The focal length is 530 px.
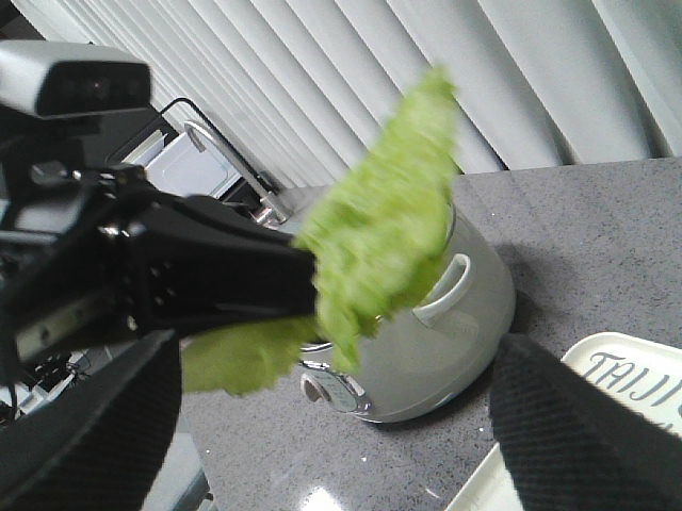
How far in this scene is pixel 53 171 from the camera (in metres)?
0.237

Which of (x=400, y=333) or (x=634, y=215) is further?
(x=634, y=215)

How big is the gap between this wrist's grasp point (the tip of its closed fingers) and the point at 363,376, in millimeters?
390

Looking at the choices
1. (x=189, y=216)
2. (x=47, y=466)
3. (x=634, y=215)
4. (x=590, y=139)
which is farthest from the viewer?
(x=590, y=139)

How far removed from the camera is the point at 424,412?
514 mm

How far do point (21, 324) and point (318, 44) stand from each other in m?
0.910

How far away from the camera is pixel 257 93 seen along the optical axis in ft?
4.394

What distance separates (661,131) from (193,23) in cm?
107.2

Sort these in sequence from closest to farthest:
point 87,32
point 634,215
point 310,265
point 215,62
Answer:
point 310,265
point 634,215
point 215,62
point 87,32

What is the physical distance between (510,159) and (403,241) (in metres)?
0.704

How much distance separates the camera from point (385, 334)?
18.76 inches

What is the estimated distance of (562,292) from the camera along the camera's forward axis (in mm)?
565

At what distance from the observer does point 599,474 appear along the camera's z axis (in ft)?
0.236

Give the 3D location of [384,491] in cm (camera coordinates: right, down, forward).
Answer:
(4.2, 24.1, 50.7)

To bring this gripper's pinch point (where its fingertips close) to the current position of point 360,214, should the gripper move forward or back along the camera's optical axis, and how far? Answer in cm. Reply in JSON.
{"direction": "forward", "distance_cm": 5.2}

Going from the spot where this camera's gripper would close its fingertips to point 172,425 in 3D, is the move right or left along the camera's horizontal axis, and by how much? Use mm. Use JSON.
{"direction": "left", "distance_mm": 34}

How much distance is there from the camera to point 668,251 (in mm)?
516

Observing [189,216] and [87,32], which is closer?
[189,216]

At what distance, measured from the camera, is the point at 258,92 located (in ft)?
4.379

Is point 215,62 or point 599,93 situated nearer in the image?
point 599,93

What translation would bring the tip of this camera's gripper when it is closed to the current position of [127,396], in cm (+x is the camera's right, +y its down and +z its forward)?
(-3.5, -0.4, -3.4)

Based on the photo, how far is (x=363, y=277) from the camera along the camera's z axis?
6.36 inches

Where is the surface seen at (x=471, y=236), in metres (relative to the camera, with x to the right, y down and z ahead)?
(0.130, -0.002, 0.519)

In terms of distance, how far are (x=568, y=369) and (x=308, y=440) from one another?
0.598m

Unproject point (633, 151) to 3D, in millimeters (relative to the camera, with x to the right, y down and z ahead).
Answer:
(349, -105, 633)

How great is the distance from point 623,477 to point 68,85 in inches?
8.74

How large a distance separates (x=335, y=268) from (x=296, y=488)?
49.6 cm
